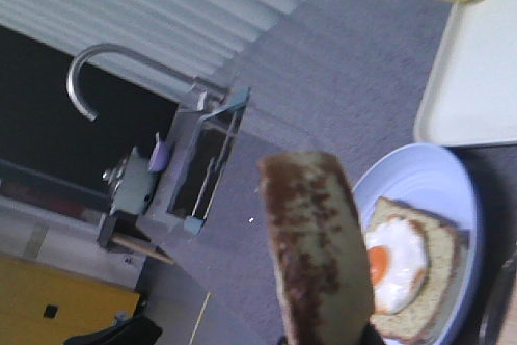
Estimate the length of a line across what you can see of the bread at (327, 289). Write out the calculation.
Physical size ≈ 1.8 cm
Edges: (279, 297), (370, 283)
Apparent size = sqrt((370 - 279)^2 + (297 - 283)^2) = 92 px
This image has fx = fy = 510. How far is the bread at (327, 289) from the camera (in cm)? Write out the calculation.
Distance from the camera = focal length * physical size / apparent size = 510 * 1.8 / 92 = 10.0 cm
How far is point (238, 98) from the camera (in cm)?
129.8
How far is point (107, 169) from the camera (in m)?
2.13
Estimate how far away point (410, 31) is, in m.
0.61
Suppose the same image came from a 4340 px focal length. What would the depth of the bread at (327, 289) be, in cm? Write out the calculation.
Distance from the camera = focal length * physical size / apparent size = 4340 * 1.8 / 92 = 84.9 cm
